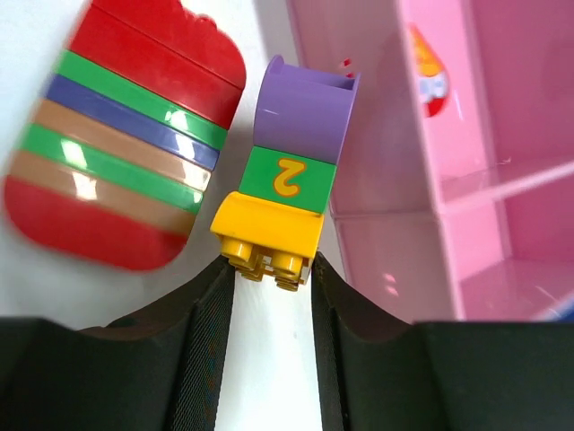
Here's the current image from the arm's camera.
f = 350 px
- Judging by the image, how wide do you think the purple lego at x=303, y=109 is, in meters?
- The purple lego at x=303, y=109 is approximately 0.032 m in width.
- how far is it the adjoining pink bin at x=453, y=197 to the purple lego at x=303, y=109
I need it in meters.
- Straight-line distance, the adjoining pink bin at x=453, y=197 to the purple lego at x=303, y=109: 0.095 m.
